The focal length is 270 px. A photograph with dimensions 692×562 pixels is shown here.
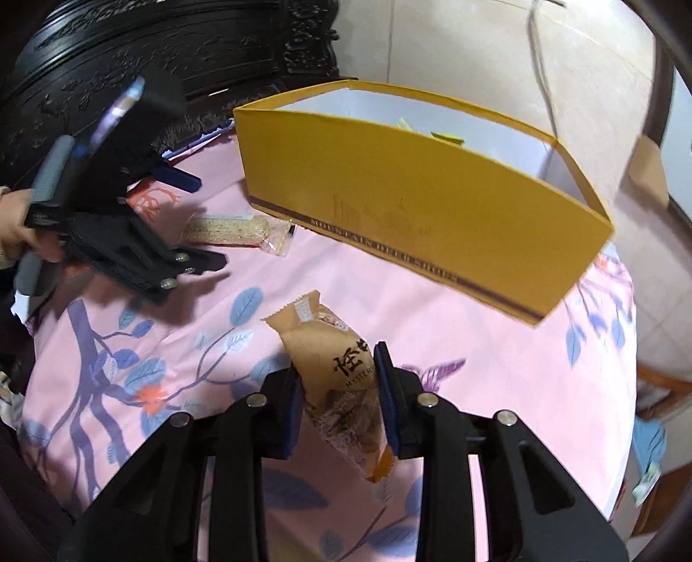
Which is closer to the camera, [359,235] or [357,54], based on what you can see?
[359,235]

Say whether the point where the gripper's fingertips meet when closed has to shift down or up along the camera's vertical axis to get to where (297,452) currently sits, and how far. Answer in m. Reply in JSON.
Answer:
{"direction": "down", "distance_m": 0.065}

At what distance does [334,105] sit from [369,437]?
395 mm

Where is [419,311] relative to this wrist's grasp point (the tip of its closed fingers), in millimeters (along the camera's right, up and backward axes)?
(58, 14, -72)

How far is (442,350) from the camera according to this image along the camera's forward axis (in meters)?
0.181

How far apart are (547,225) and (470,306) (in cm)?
9.7

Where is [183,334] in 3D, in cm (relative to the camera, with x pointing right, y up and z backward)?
(-12.8, -4.1, -18.2)

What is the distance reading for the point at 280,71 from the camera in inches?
16.24

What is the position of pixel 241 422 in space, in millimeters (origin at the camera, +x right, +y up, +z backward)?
(-30, -40, -65)

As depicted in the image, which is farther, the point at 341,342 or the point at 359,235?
the point at 359,235

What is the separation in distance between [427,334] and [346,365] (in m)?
0.100

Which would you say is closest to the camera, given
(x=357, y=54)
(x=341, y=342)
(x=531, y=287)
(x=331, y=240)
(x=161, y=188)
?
(x=341, y=342)

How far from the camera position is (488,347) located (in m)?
0.181

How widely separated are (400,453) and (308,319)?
0.071 meters

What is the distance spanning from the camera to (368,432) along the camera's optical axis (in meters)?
0.109

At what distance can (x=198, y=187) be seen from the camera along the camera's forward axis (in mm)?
231

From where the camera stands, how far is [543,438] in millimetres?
129

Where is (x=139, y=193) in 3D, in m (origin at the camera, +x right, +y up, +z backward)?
(-0.334, 0.146, -0.321)

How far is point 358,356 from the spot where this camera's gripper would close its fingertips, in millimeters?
20

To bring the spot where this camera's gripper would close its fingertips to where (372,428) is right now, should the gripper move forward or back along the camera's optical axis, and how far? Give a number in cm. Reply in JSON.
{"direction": "back", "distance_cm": 2.0}

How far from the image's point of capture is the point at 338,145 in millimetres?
174

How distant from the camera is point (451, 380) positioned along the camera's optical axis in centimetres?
16.6

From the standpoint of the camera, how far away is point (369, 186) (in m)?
0.188

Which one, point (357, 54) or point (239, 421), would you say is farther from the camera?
point (357, 54)

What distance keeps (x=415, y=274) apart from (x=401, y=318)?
0.155ft

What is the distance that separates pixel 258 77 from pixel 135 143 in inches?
18.08

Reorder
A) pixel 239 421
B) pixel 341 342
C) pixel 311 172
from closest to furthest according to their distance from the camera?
1. pixel 239 421
2. pixel 341 342
3. pixel 311 172
